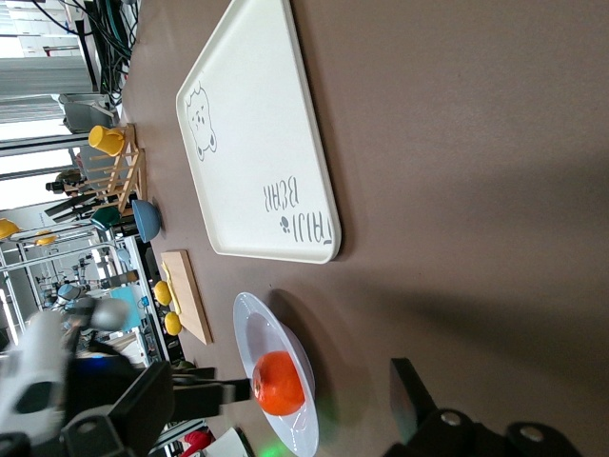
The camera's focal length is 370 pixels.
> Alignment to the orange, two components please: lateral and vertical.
Left 0.020 m, down 0.155 m.
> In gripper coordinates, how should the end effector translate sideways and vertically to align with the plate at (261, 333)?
Left 0.051 m, down 0.130 m.
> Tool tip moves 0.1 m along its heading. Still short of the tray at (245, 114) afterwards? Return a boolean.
True
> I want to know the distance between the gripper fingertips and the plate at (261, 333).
Around 0.377 m.
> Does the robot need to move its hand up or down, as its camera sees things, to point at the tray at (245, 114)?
Up.
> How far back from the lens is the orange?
Around 0.429 m.
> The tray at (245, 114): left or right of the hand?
Left.
